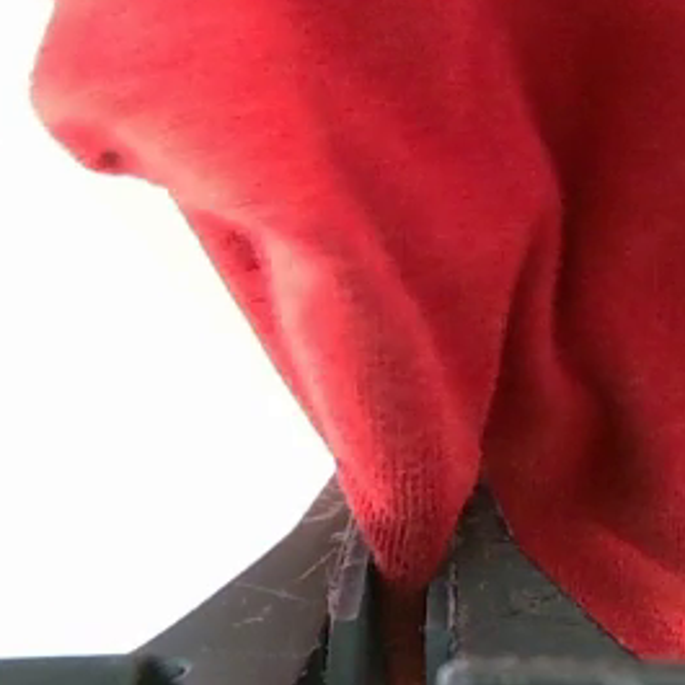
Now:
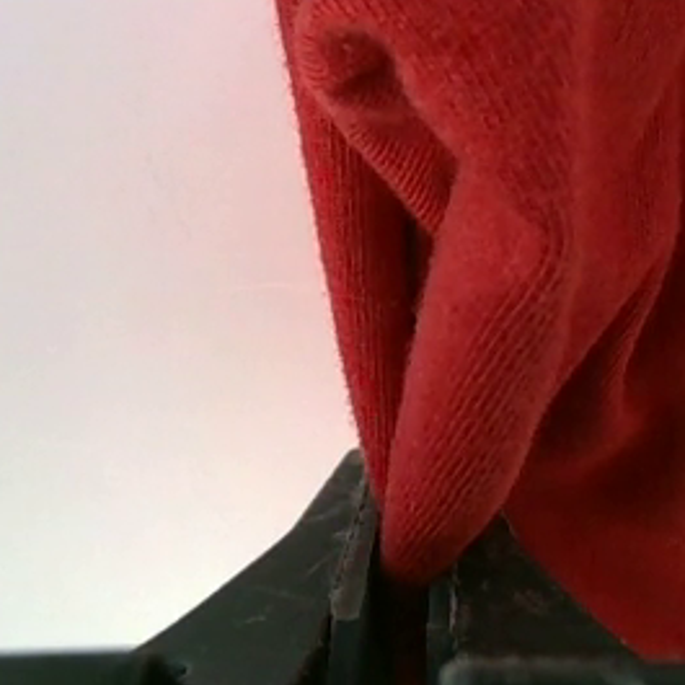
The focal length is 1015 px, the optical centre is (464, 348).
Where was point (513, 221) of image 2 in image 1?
moved
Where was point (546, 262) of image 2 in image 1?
moved
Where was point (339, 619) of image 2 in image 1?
on the gripper
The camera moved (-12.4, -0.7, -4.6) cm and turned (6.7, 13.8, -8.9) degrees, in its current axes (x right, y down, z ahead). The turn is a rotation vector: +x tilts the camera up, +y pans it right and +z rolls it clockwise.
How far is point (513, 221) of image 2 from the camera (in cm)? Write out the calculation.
In image 1: it moved, so can't triangulate
Estimated depth ≈ 8.8 cm
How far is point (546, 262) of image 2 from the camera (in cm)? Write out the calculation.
In image 1: it moved, so can't triangulate
Estimated depth ≈ 9.0 cm
